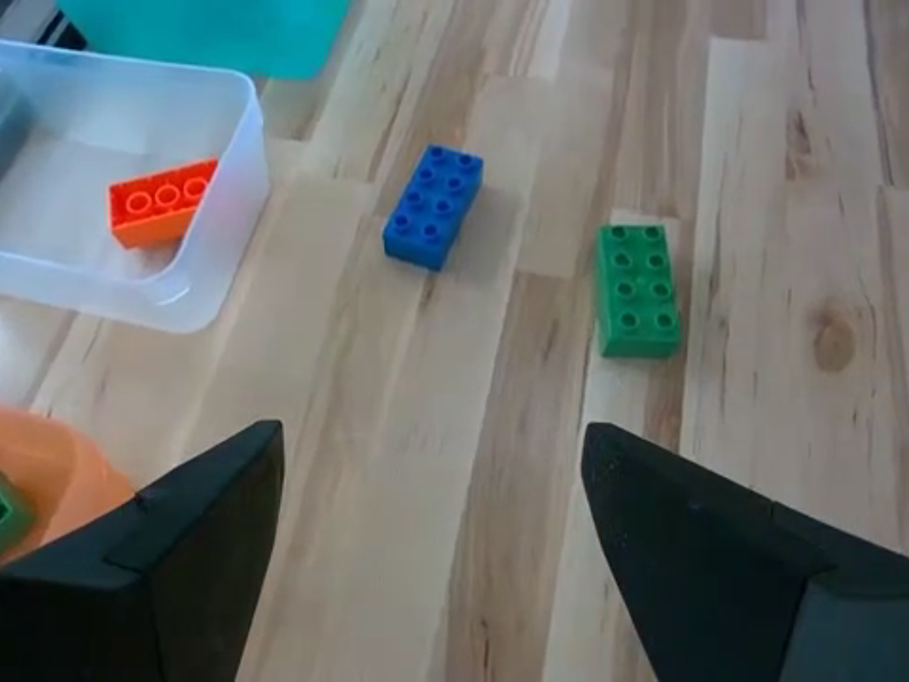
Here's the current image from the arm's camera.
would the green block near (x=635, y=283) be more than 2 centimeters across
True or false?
true
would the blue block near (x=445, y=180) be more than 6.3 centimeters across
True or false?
false
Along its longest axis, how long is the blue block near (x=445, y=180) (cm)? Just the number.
6.5
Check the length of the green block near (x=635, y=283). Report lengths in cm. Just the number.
6.4
